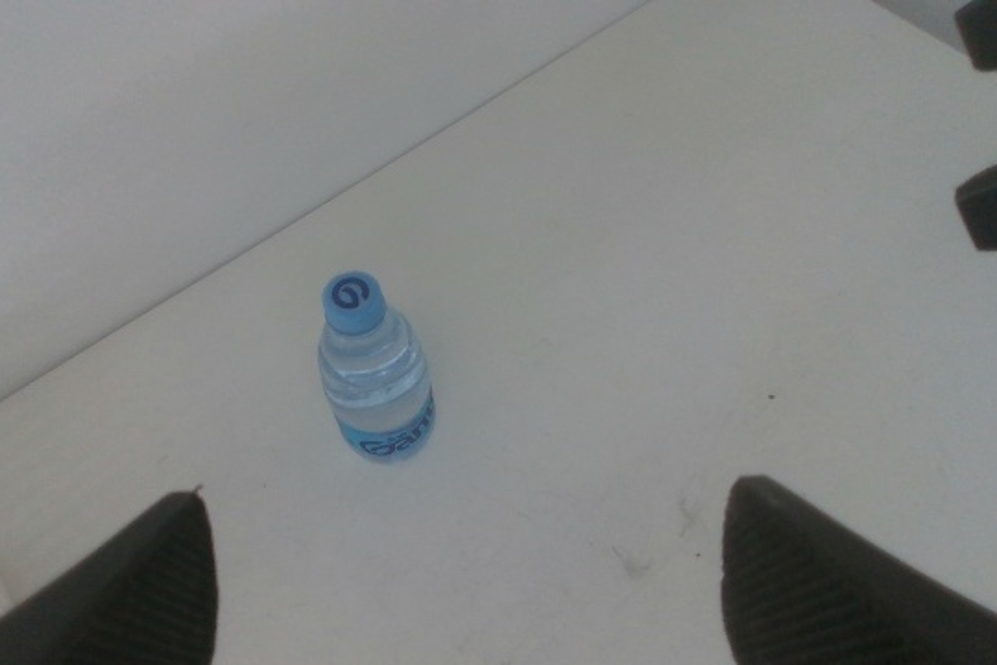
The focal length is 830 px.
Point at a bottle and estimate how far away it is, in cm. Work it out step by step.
Location: (375, 377)
Opposite edges: (323, 382), (421, 349)
Apparent size = √((421 - 323)² + (382 - 349)²) = 103 px
Real size ≈ 6.1 cm
Depth = focal length · real size / apparent size = 830 · 6.1 / 103 = 49.2 cm
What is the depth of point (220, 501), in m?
0.566
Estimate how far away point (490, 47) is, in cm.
68.4
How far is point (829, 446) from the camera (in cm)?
54.6
